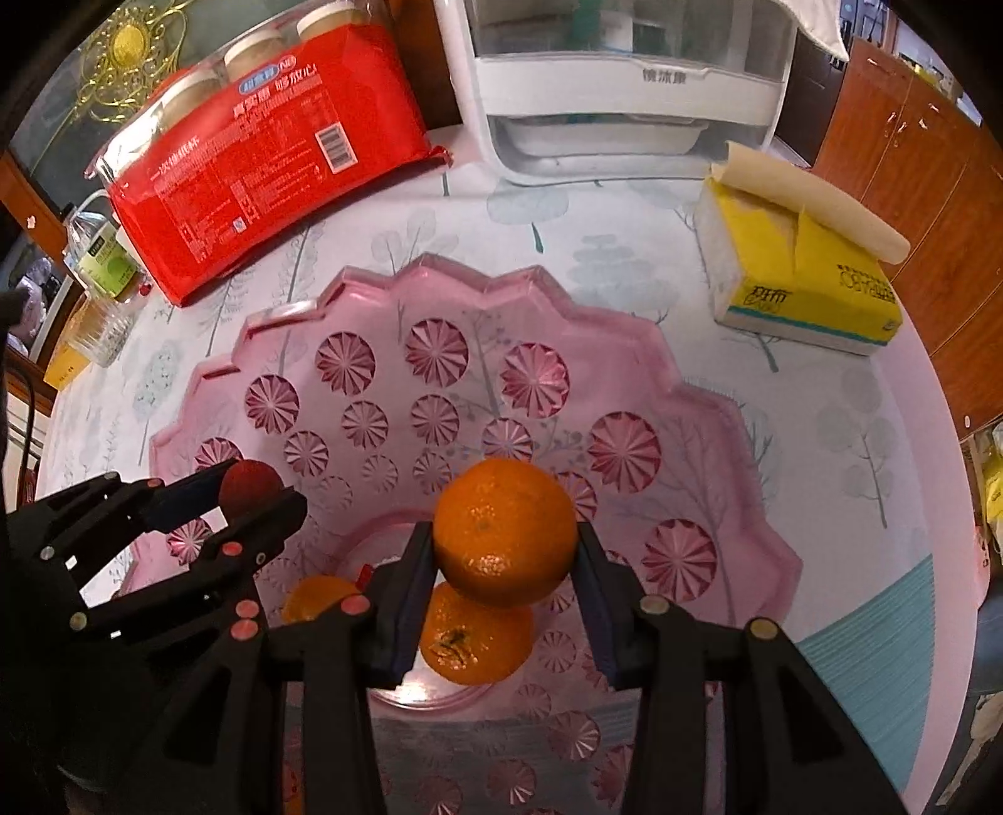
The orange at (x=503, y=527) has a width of 4 cm.
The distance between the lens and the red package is 21 cm.
